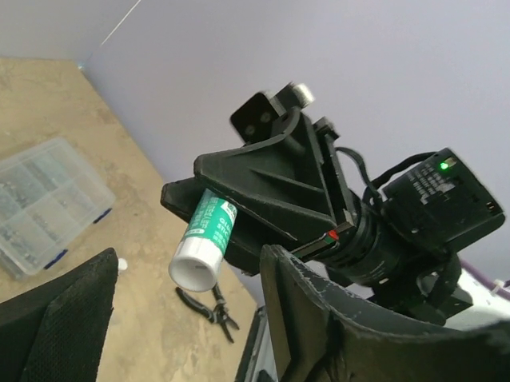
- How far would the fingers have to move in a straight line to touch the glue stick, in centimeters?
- 2.1 cm
